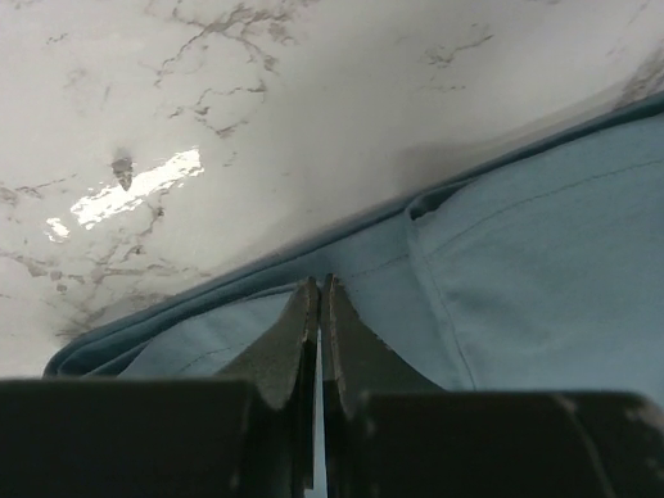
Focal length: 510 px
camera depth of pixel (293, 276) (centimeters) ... 17
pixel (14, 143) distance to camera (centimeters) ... 14
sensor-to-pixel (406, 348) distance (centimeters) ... 20
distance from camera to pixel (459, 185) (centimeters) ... 16
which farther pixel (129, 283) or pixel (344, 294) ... pixel (129, 283)
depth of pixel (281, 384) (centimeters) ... 8
